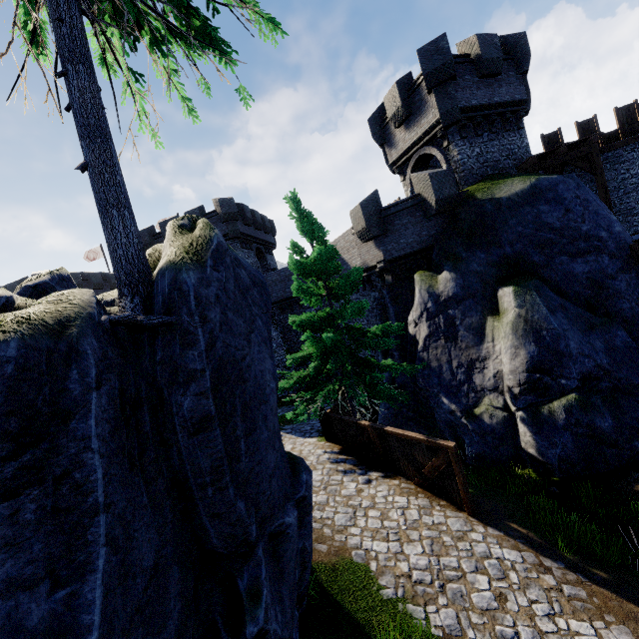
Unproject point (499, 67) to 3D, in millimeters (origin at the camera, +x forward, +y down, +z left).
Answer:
(15820, -12483, -8924)

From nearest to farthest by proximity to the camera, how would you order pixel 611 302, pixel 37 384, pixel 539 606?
pixel 37 384 → pixel 539 606 → pixel 611 302

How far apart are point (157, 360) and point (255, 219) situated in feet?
99.7

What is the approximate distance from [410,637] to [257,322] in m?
6.70

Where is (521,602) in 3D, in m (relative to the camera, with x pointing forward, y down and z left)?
(6.10, 5.40, -3.86)

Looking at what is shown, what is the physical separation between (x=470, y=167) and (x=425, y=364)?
10.6m

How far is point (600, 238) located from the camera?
12531 millimetres

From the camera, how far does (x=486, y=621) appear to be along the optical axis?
590 centimetres

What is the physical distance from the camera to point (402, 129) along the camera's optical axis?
60.1 feet

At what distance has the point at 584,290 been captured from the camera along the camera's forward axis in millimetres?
12023

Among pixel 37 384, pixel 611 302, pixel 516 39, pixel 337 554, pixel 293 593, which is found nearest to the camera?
pixel 37 384

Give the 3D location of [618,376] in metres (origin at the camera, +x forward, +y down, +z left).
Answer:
(10.21, 1.83, -9.56)

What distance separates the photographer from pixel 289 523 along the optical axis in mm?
3055

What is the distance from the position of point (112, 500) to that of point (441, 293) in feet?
45.6

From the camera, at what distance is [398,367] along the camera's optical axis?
1298 centimetres

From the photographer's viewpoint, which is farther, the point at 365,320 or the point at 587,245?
the point at 365,320

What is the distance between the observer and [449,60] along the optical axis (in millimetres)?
14633

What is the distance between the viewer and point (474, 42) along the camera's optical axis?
15.4m

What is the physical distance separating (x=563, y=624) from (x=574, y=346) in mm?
7775

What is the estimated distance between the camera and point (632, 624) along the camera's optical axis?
5.61 metres

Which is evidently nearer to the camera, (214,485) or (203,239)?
(214,485)

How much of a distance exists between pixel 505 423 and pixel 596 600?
5.75 metres

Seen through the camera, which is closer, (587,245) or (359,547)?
(359,547)
